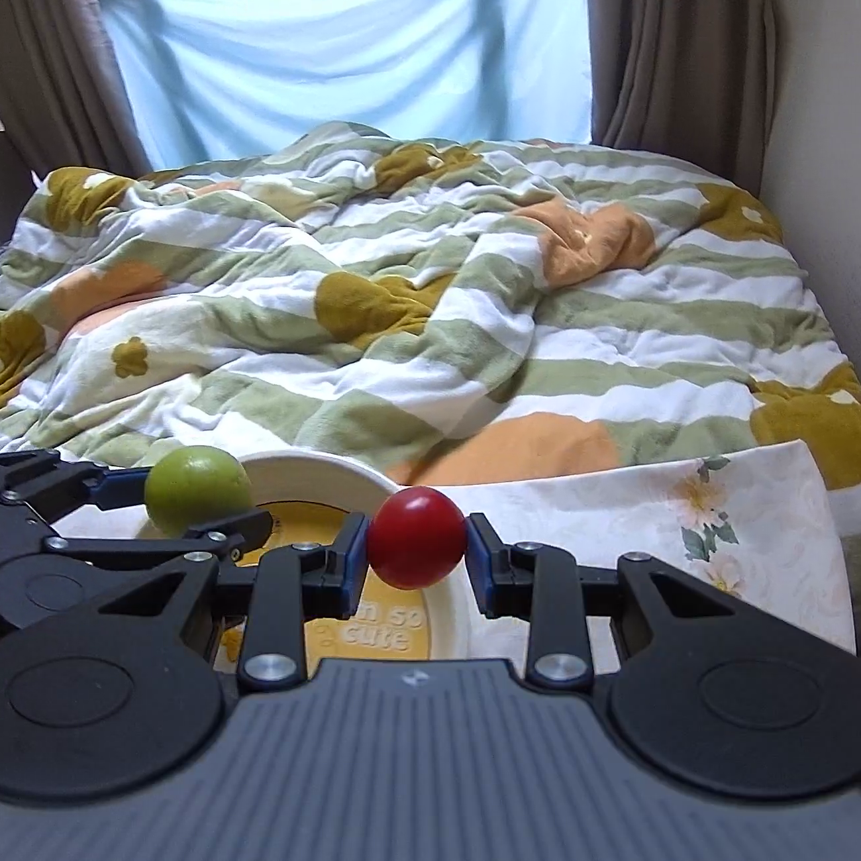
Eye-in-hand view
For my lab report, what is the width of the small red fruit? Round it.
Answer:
Looks like 1 inch.
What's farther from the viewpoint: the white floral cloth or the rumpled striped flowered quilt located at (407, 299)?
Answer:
The rumpled striped flowered quilt is the farther one.
